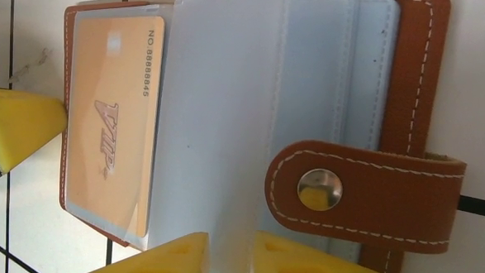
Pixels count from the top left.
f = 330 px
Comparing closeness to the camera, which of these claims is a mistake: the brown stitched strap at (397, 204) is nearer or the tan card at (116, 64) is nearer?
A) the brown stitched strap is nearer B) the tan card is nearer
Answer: B)
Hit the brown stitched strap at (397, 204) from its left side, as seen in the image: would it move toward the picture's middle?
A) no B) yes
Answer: A)
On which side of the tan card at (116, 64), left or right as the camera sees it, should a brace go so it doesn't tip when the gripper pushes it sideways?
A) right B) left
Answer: B)
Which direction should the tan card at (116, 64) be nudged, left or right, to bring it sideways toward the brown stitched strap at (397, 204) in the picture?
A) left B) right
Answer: B)
